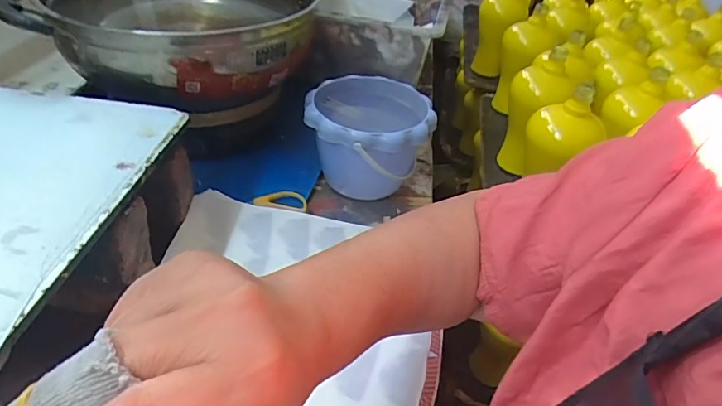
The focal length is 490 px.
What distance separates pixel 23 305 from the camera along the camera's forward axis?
307mm

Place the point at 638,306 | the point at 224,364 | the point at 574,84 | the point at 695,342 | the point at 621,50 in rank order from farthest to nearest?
the point at 621,50, the point at 574,84, the point at 638,306, the point at 695,342, the point at 224,364

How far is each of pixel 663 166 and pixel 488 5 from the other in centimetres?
105.2

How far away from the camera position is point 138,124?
0.47 meters

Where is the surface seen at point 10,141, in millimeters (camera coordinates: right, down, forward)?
(-316, -56, 442)

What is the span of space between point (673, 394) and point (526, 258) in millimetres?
115

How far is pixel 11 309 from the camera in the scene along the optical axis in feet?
1.00

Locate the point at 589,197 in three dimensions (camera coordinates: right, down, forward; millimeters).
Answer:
(124, -3, 265)

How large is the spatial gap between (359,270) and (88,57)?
16.44 inches

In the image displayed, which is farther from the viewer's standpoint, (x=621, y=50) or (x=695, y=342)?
(x=621, y=50)

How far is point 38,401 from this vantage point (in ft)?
0.49

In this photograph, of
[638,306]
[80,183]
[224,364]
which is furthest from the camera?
[80,183]

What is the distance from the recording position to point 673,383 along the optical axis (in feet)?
0.68

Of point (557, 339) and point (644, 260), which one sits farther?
point (557, 339)

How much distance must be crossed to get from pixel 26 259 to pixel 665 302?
385 mm

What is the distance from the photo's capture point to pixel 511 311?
1.087 ft

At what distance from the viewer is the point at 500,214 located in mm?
330

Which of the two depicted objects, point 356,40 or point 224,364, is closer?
point 224,364

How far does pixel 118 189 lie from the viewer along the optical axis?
0.40 meters

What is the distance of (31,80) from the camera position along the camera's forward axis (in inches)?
27.87

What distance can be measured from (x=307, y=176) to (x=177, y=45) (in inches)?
9.31

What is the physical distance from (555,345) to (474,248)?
0.08 meters

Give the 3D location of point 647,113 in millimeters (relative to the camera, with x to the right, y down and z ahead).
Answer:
(438, -137, 747)
